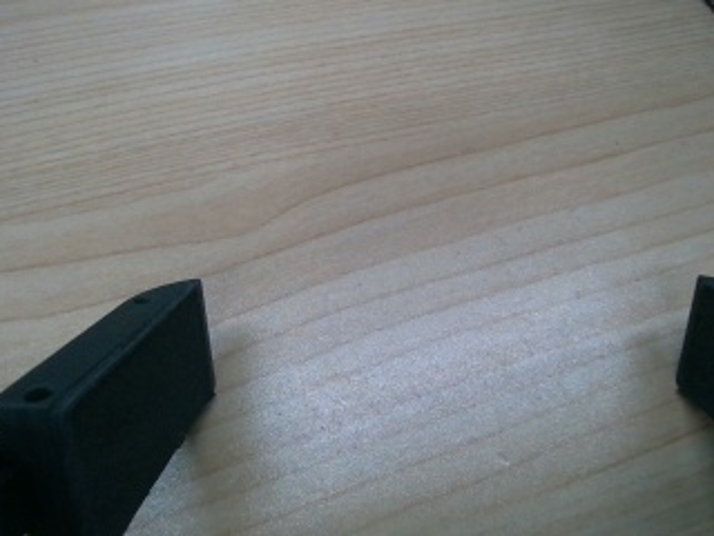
The distance between the camera and pixel (364,177) comes out to 0.126 m.
From pixel (155,278) to pixel (686,193) it is 0.134 m.
Of the two, pixel (411,70) and pixel (311,438), the one nearest the camera is pixel (311,438).
The estimated depth of pixel (431,159) from the camera is 0.127 m.
From the lens, pixel (155,278) is about 0.117 m away.
The range from the camera to pixel (645,168) is 0.122 m.
In this image, the depth of pixel (686,193) is roughly 0.118 m.
